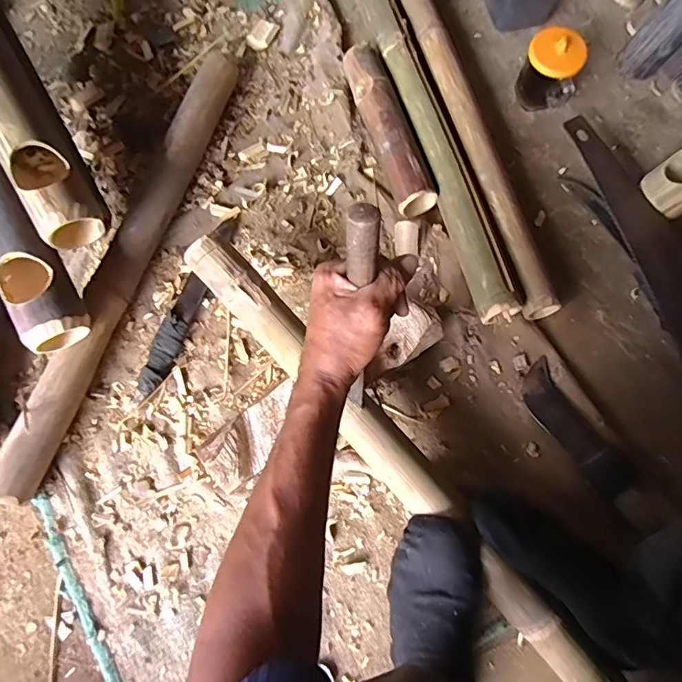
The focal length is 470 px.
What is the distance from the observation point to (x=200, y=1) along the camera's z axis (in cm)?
78.0

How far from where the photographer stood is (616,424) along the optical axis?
0.604 m

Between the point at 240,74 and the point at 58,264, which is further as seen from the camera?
the point at 240,74

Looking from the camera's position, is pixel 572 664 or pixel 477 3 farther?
pixel 477 3

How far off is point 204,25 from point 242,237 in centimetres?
37.9

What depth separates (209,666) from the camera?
0.274m

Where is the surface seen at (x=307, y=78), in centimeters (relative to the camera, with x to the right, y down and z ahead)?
(-5.2, -40.6, 73.3)

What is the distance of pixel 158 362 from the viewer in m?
0.601

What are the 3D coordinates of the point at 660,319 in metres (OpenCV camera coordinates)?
(0.425, -0.029, 0.631)

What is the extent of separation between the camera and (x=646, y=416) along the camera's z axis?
2.000 feet

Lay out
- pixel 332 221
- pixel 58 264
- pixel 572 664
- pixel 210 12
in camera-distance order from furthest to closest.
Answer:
pixel 210 12 → pixel 332 221 → pixel 58 264 → pixel 572 664

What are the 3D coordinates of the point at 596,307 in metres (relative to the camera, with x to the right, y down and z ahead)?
(0.350, -0.046, 0.651)

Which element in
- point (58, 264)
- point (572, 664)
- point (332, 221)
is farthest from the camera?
point (332, 221)

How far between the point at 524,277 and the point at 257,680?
53.7cm

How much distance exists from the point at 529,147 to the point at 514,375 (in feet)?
1.172

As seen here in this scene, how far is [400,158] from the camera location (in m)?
0.647

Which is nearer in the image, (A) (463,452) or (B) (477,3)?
(A) (463,452)

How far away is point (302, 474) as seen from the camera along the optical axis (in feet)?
1.117

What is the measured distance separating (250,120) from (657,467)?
734mm

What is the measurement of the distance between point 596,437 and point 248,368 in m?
0.448

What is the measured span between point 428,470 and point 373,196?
386 millimetres

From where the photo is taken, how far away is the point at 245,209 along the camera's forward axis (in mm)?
677

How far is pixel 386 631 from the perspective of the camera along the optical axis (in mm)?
537
